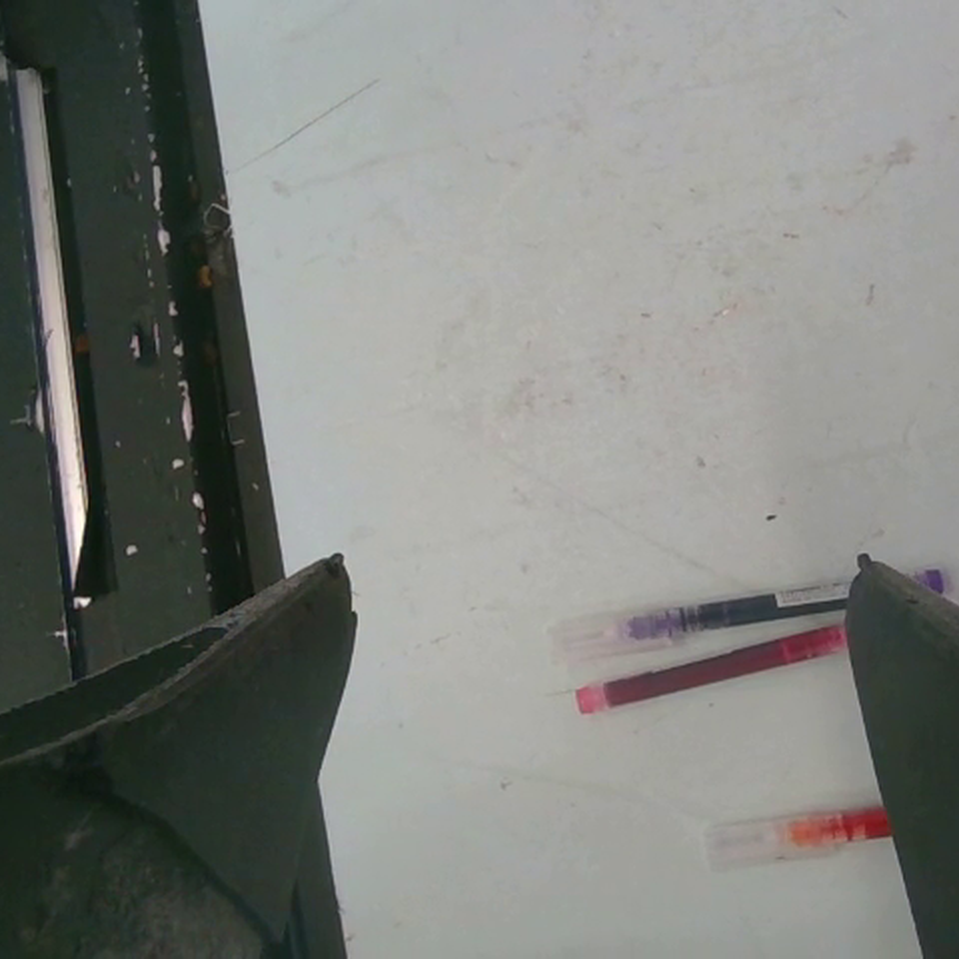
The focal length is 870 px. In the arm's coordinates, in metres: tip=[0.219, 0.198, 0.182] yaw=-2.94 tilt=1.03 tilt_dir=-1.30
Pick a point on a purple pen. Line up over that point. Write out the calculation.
Purple pen: at (590, 638)
Where the gripper would land: (649, 587)
Gap right in the image ≈ -0.022 m
Gap up in the image ≈ -0.019 m
Image right, in the arm's axes = (cos(yaw), sin(yaw)) = (cos(-2.94), sin(-2.94)) = (-0.980, -0.200)
Image up, in the arm's axes = (-sin(yaw), cos(yaw)) = (0.200, -0.980)
Move = gap right × image right + gap up × image up = -0.022 × (-0.980, -0.200) + (-0.019) × (0.200, -0.980) = (0.018, 0.023) m
Target = tip + move = (0.219, 0.198) + (0.018, 0.023) = (0.237, 0.221) m
Length of the move = √(0.018² + 0.023²) = 0.029 m
Lined up before moving (within 0.02 m)? 0.029 ≥ 0.02, so no
